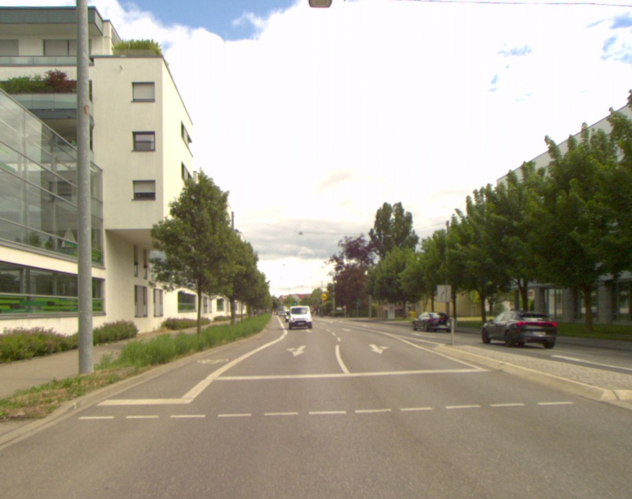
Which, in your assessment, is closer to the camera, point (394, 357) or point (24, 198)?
point (394, 357)

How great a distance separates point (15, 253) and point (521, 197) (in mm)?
32809

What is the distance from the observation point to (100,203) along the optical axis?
2909 centimetres

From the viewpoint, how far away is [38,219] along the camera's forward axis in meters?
27.3

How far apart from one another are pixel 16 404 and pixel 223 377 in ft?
16.0

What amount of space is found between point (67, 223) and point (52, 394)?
2167 centimetres

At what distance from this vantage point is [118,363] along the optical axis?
14.8 metres

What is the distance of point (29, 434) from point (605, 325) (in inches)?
1436

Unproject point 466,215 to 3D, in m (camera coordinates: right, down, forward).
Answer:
(13.33, -2.83, 47.37)

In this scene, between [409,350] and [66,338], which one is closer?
[409,350]

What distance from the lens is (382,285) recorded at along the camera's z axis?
237 feet

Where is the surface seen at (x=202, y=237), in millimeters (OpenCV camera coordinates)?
(-4939, -450, 21596)

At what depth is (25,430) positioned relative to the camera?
678cm

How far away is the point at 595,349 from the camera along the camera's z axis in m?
20.9

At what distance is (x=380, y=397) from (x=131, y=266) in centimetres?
2809

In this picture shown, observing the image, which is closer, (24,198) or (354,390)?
(354,390)

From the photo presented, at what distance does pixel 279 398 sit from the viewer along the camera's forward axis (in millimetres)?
9362

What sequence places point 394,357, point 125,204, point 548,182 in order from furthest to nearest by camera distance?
1. point 548,182
2. point 125,204
3. point 394,357

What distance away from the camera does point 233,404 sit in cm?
889

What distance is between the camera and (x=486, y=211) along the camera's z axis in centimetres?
4612

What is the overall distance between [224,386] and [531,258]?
27235 millimetres

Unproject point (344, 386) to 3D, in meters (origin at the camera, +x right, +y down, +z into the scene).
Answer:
(0.57, 2.94, 10.60)

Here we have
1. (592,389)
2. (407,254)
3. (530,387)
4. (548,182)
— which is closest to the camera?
(592,389)
